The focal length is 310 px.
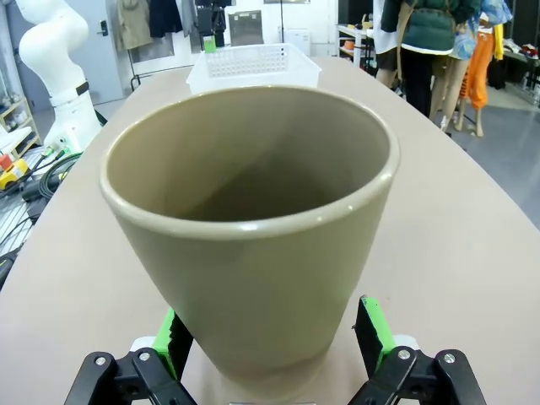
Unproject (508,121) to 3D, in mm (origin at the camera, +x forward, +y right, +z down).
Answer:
(2579, 2652, -1016)

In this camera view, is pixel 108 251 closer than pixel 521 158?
Yes

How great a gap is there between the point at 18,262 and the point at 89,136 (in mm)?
555

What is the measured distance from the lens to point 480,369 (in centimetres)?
16.2

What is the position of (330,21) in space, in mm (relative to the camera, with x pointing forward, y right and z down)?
(3328, 757, -2437)

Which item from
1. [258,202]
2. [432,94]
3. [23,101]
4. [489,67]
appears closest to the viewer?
[258,202]

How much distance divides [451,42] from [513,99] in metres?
3.159

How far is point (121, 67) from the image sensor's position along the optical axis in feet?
10.622

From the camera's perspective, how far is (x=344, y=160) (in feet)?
0.348

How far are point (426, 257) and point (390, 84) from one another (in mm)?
2231

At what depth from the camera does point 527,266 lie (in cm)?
22.3

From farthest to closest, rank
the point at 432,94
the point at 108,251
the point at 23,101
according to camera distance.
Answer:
the point at 23,101 → the point at 432,94 → the point at 108,251

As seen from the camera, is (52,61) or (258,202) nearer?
(258,202)

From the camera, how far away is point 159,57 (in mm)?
3391

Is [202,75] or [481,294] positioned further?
[202,75]

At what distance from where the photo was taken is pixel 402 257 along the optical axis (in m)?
0.249

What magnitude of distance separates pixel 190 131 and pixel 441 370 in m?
0.119

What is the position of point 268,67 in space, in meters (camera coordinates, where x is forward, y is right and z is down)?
(0.671, -0.005, -0.345)

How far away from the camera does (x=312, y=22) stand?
3.323 m

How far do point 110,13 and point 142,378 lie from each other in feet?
13.037

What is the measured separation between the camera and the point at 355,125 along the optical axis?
0.097 m

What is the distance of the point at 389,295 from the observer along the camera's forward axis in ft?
0.725

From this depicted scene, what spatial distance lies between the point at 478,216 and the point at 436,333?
162mm
